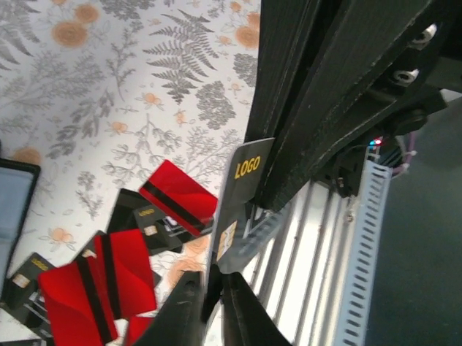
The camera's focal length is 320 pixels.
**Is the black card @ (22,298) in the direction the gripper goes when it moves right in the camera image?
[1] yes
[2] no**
[2] no

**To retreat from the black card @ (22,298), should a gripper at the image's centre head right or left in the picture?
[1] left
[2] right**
[2] right

